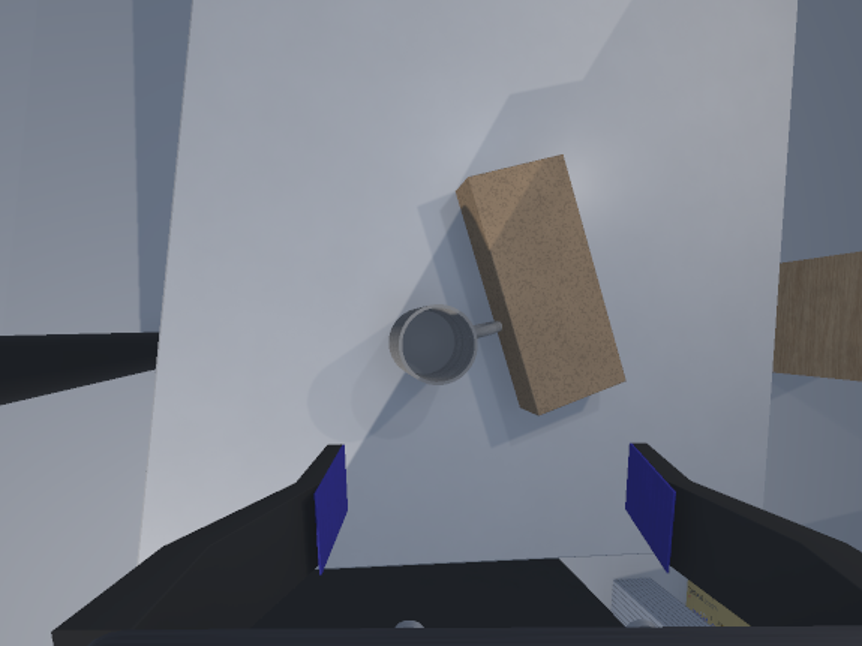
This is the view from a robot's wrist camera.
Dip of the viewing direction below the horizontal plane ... 78°
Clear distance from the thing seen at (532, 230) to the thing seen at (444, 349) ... 0.009 m
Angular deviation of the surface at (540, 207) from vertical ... 90°
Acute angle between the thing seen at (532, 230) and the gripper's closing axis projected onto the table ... 73°
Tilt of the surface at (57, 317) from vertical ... 90°
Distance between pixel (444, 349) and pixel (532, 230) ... 0.152 m
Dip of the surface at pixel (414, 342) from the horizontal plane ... 0°
